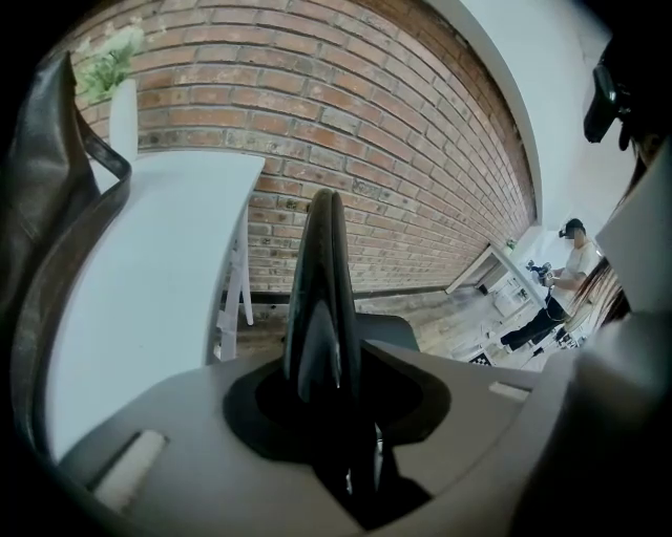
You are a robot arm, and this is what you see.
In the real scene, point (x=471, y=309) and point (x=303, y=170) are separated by 230.0 cm, point to point.
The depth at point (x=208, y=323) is 7.6 cm.
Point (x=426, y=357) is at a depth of 7.4 cm.
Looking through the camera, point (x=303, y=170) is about 44.2 cm away.
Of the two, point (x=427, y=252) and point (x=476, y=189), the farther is point (x=427, y=252).
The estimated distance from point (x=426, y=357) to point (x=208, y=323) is 12.7 cm.
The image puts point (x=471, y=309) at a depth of 158.9 cm.
